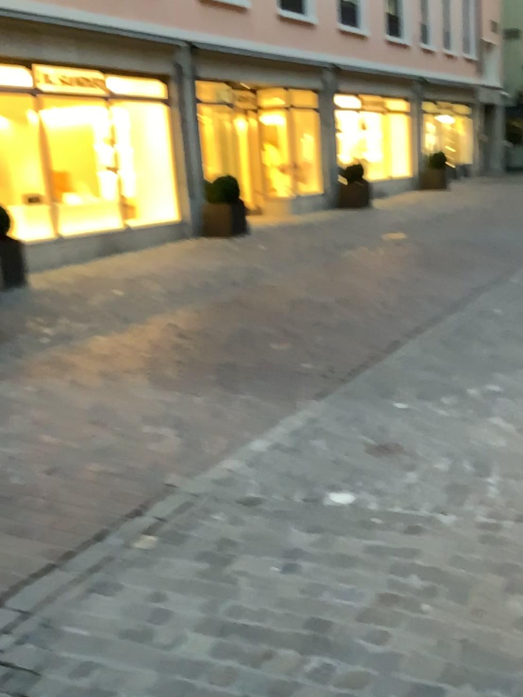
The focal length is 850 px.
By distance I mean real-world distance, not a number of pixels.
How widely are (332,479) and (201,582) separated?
0.92 meters

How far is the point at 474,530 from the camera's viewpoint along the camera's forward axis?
2872 mm

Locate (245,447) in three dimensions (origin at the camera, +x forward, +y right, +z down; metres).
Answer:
(3.97, -0.08, 0.47)

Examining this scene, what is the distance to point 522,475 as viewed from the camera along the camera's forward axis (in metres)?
3.27

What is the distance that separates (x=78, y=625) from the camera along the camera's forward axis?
255cm

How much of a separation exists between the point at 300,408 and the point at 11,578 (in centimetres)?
196

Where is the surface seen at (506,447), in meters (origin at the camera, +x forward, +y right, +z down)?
(3.59, 1.05, 0.43)

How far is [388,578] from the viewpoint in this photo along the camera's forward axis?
2.63 metres

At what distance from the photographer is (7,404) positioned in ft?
15.7

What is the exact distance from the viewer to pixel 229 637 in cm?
239

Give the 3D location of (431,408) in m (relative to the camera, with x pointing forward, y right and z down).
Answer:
(4.24, 0.86, 0.30)

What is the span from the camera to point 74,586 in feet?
9.20

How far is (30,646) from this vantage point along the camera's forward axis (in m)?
2.47

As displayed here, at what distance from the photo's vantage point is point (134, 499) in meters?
3.48
